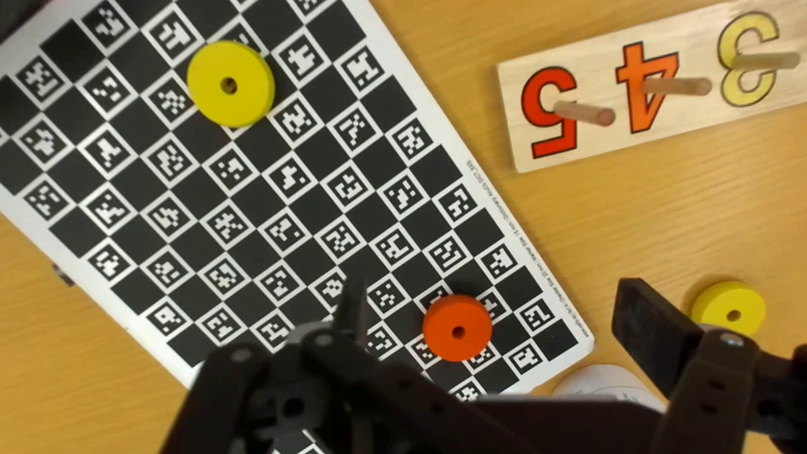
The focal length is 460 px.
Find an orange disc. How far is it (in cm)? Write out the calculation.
Pixel: (458, 318)
Opposite edges: (423, 336), (491, 319)
Apparent span = sqrt((491 - 423)**2 + (336 - 319)**2) = 70 px
Physical span ~ 3.7 cm
Depth = focal length * physical span / apparent span = 460 * 3.7 / 70 = 24.3 cm
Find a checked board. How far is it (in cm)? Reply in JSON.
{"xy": [296, 207], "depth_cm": 23.1}
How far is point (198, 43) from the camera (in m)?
0.207
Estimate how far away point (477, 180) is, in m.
0.233
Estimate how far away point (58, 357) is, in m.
0.273
